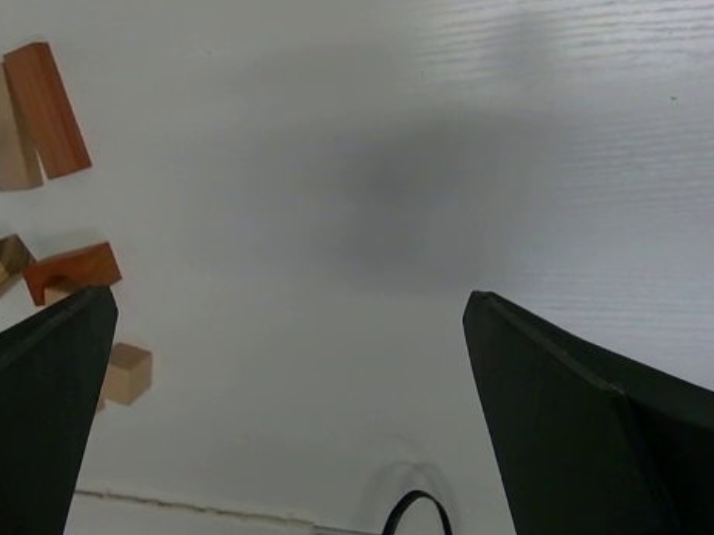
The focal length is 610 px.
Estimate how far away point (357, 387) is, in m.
0.40
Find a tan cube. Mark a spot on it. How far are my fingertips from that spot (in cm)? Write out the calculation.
Where the fingertips would meet: pixel (285, 302), depth ≈ 14.9 cm
Tan cube: pixel (128, 369), depth ≈ 42.5 cm
Ahead = object depth - fingertip depth = 42.5 - 14.9 = 27.6 cm
Right of the fingertips ≈ -11.5 cm
Down from the fingertips ≈ 8.8 cm
Distance = √(ahead² + right² + down²) = √(27.6² + (-11.5)² + 8.8²) = 31.2 cm
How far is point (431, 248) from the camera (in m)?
0.36
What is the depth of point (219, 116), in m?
0.38
